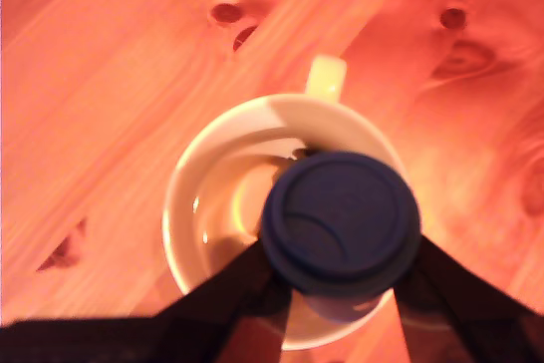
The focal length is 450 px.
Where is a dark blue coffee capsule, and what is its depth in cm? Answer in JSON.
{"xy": [341, 222], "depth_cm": 9.9}
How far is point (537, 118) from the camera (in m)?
0.25
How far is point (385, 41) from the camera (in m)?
0.26
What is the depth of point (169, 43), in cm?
24.4
